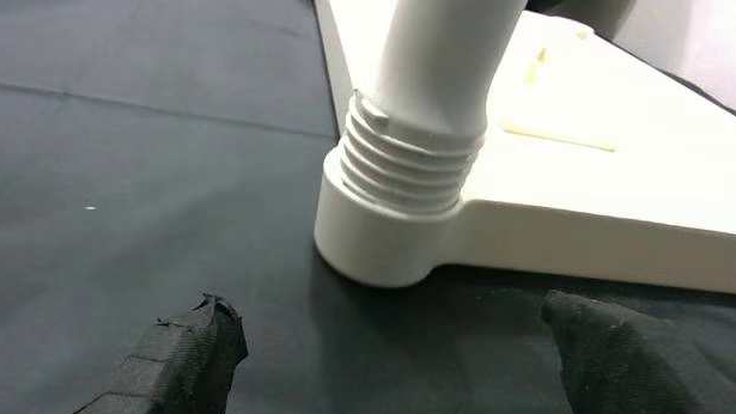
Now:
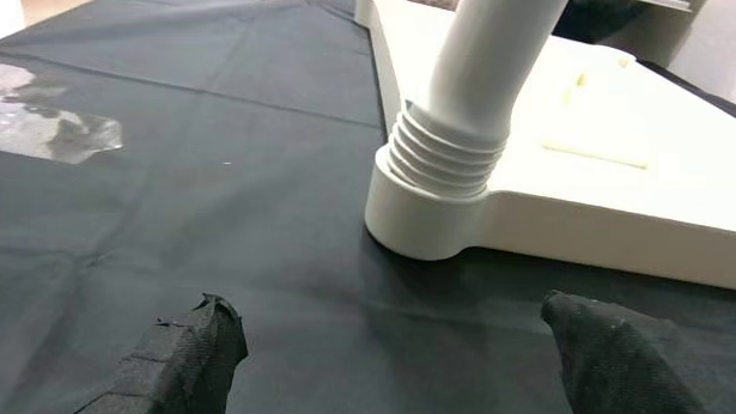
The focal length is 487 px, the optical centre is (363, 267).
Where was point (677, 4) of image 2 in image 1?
out of view
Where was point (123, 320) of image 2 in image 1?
out of view
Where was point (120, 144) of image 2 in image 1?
out of view
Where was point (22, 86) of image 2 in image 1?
out of view
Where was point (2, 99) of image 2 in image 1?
out of view
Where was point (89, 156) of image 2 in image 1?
out of view
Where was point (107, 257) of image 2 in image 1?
out of view
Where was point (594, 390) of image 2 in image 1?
on the gripper
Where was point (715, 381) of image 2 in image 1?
on the gripper
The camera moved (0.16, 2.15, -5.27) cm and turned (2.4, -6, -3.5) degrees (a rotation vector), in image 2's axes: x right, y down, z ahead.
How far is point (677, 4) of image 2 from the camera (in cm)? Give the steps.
In image 1: out of view, so can't triangulate
Depth by eye ~ 78.2 cm
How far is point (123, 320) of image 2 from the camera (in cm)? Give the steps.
In image 1: out of view, so can't triangulate
Depth by eye ~ 16.0 cm
